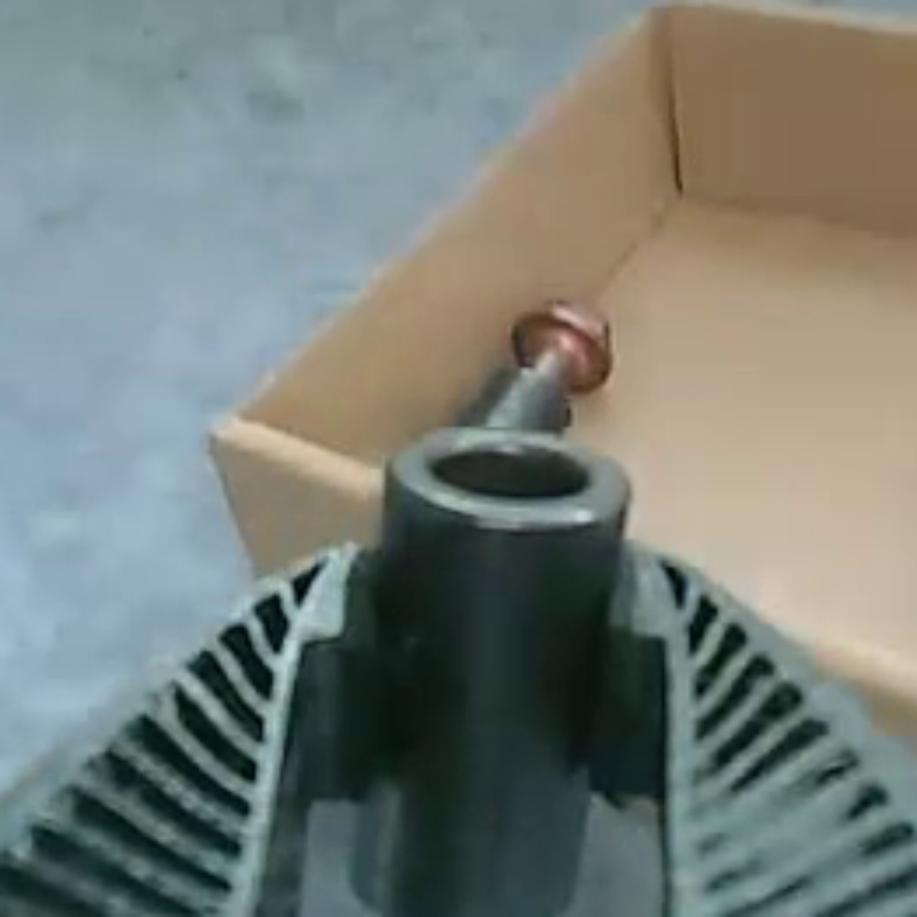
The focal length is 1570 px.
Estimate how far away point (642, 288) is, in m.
0.340
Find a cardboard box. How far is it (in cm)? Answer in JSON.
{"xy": [841, 232], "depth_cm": 34.6}
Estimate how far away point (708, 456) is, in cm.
29.8
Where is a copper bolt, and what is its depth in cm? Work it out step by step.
Position in the image: (561, 337)
Opposite edges: (512, 348), (610, 348)
Apparent size = 610 - 512 = 98 px
Actual size ≈ 1.9 cm
Distance from the camera = focal length · actual size / apparent size = 1570 · 1.9 / 98 = 30.4 cm
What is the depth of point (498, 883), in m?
0.120
